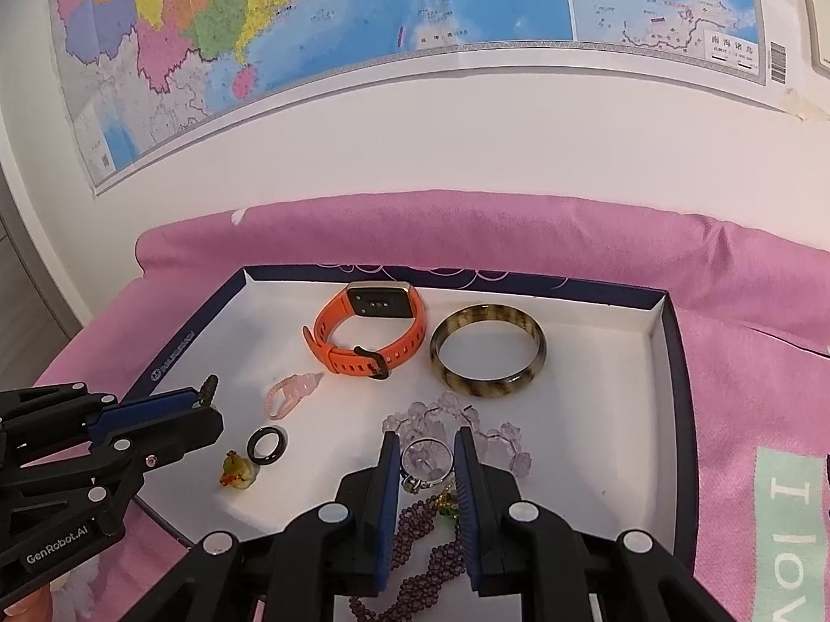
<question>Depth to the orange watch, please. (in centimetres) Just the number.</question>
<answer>22.7</answer>
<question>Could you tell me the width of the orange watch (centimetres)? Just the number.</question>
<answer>6.7</answer>
